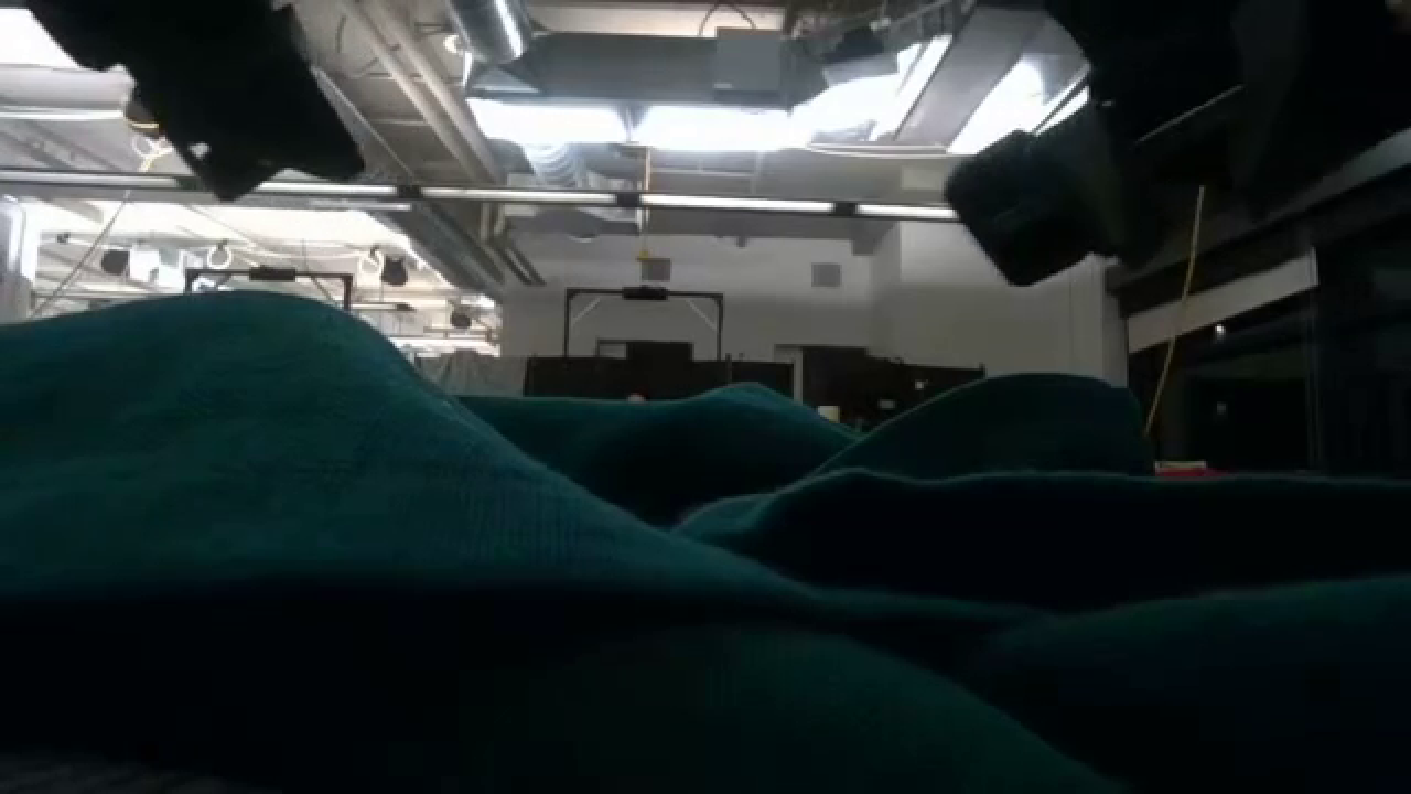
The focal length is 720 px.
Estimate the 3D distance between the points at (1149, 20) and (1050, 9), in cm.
3.5
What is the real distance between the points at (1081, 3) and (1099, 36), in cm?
1.6
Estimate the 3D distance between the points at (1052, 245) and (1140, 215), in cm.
7.9
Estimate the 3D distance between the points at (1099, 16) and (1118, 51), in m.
0.022
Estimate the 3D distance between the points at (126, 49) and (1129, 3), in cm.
32.4
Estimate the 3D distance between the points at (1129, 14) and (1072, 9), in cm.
2.0
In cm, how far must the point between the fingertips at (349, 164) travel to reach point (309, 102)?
2.0
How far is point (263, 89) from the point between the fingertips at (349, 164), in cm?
3.0
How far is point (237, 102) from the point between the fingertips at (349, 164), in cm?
3.3
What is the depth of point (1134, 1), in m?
0.254
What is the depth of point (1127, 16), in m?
0.259
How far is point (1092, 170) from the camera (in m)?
0.249
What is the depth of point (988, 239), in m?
0.314
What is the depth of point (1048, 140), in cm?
26.7
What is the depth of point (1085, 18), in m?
0.263
